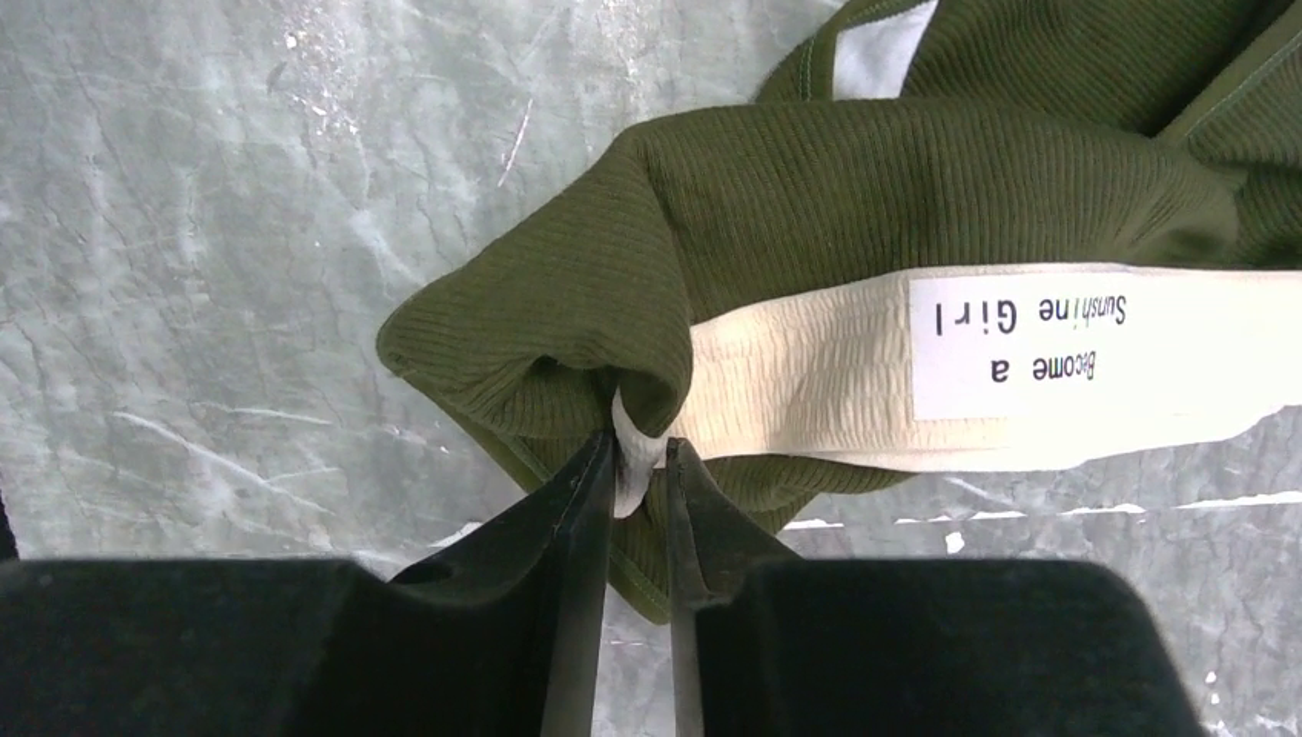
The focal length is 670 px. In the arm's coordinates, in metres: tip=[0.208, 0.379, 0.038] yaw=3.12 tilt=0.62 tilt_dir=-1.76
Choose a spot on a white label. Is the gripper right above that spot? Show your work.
White label: at (1027, 346)
Where the gripper would land: (637, 448)
Offset right in the image ≈ 0.075 m
Offset up in the image ≈ 0.027 m
Image right, in the arm's axes = (cos(yaw), sin(yaw)) = (cos(3.12), sin(3.12)) = (-1.000, 0.022)
Image up, in the arm's axes = (-sin(yaw), cos(yaw)) = (-0.022, -1.000)
Move = offset right × image right + offset up × image up = 0.075 × (-1.000, 0.022) + 0.027 × (-0.022, -1.000) = (-0.076, -0.025) m
New position = tip + move = (0.208, 0.379) + (-0.076, -0.025) = (0.132, 0.354) m
Distance to move = √((-0.076)² + (-0.025)²) = 0.080 m
Lined up (within 0.02 m)? 0.080 ≥ 0.02, so no
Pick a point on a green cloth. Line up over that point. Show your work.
Green cloth: at (1087, 138)
Where the gripper would land: (637, 448)
Offset right in the image ≈ 0.091 m
Offset up in the image ≈ 0.067 m
Image right, in the arm's axes = (cos(yaw), sin(yaw)) = (cos(3.12), sin(3.12)) = (-1.000, 0.022)
Image up, in the arm's axes = (-sin(yaw), cos(yaw)) = (-0.022, -1.000)
Move = offset right × image right + offset up × image up = 0.091 × (-1.000, 0.022) + 0.067 × (-0.022, -1.000) = (-0.092, -0.065) m
New position = tip + move = (0.208, 0.379) + (-0.092, -0.065) = (0.116, 0.314) m
Distance to move = √((-0.092)² + (-0.065)²) = 0.113 m
Lined up before the move (within 0.02 m)? 0.113 ≥ 0.02, so no
